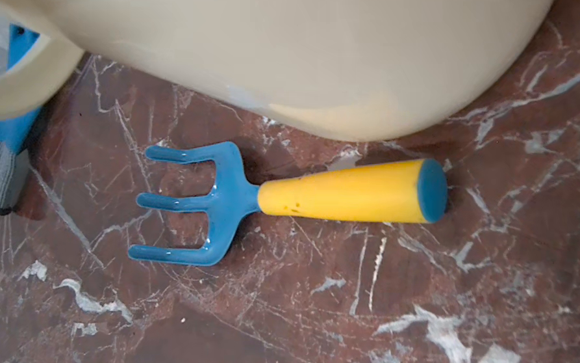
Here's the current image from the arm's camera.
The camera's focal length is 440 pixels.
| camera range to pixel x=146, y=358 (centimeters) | 31.1 |
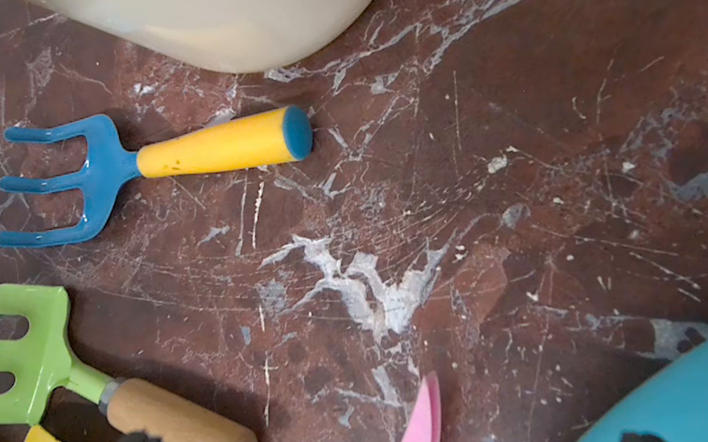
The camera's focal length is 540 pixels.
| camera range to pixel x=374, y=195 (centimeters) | 26.0 |
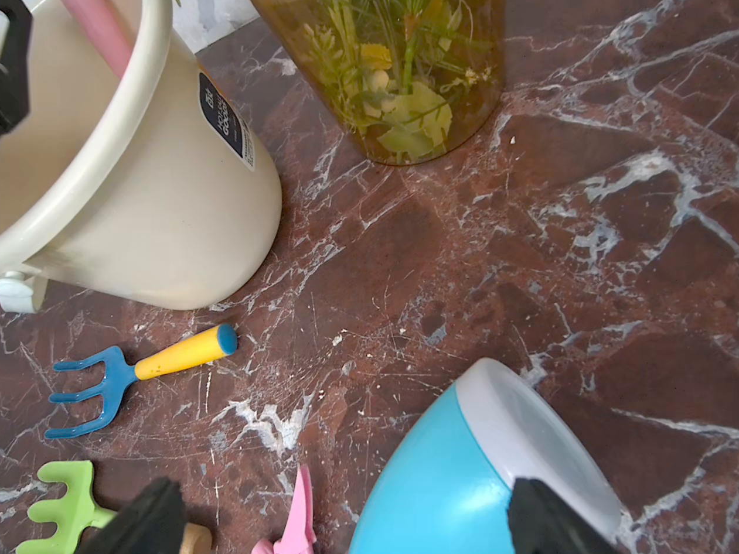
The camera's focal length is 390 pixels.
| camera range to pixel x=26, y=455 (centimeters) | 38.9 |
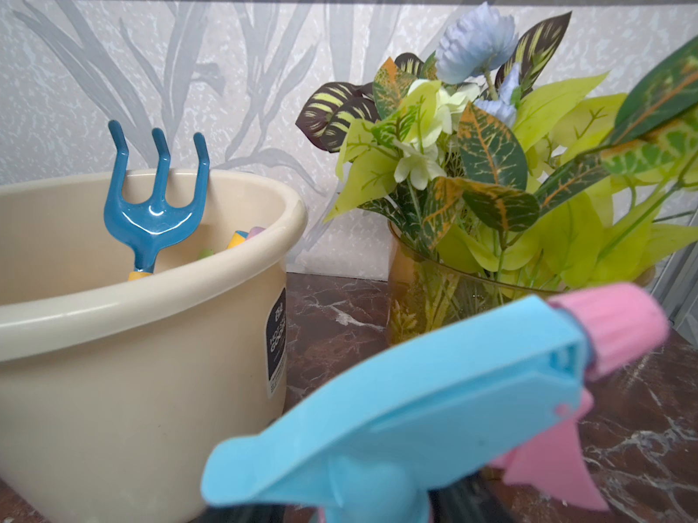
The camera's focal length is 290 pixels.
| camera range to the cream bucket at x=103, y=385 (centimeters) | 11.7 |
